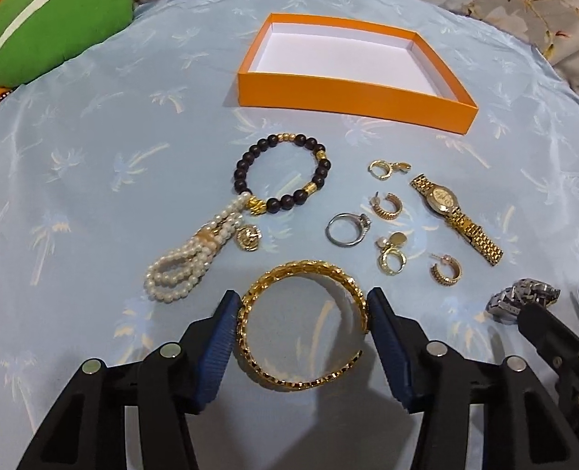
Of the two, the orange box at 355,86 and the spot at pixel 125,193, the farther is the orange box at 355,86.
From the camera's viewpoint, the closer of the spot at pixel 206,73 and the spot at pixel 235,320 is the spot at pixel 235,320.
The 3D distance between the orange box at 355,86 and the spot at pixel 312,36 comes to 19.4 cm.
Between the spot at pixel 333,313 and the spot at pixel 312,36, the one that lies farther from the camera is the spot at pixel 312,36.
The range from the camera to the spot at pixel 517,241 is 15.4 cm.
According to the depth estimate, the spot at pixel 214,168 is 17.6 cm from the camera.
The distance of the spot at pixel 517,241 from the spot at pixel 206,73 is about 31.3 cm.
